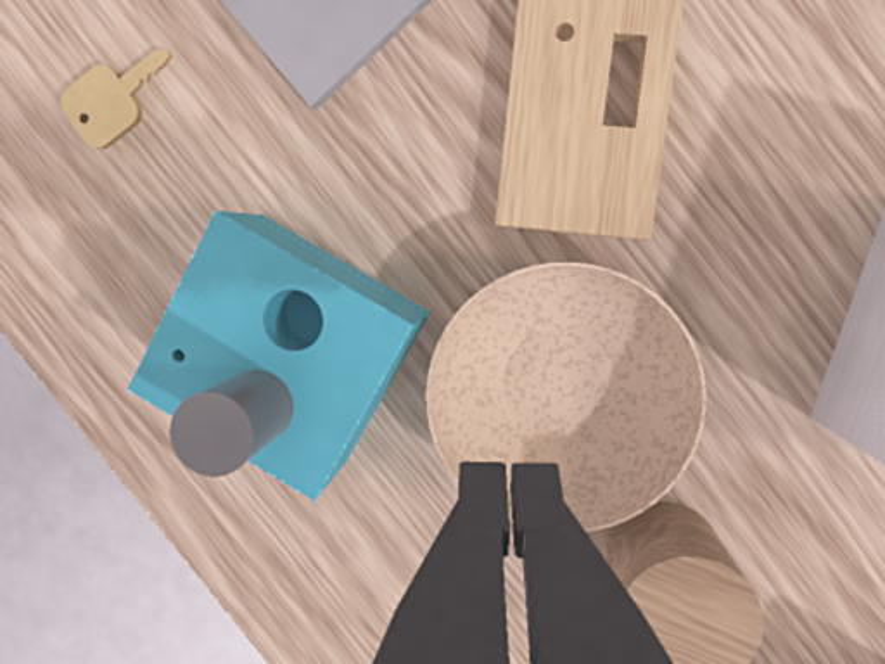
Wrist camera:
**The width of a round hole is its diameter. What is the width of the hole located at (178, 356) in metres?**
0.005 meters.

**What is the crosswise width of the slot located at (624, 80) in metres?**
0.011 meters.

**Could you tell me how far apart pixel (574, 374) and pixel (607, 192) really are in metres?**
0.067 meters.

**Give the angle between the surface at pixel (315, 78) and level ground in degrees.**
0 degrees.

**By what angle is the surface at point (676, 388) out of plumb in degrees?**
41 degrees.

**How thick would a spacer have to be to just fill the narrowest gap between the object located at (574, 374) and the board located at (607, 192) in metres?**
0.015 meters.

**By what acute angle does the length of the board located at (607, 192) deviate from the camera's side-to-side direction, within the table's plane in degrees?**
84 degrees.

